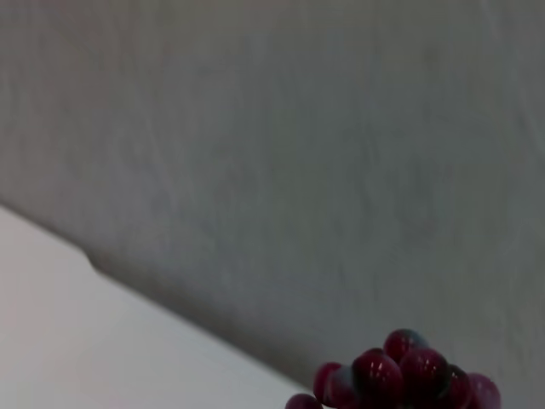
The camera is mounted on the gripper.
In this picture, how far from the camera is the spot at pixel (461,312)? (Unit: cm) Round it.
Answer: 47 centimetres or so.
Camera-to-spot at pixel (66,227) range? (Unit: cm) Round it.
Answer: About 65 centimetres.
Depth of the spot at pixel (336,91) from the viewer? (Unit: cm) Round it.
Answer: Somewhere near 44 centimetres.
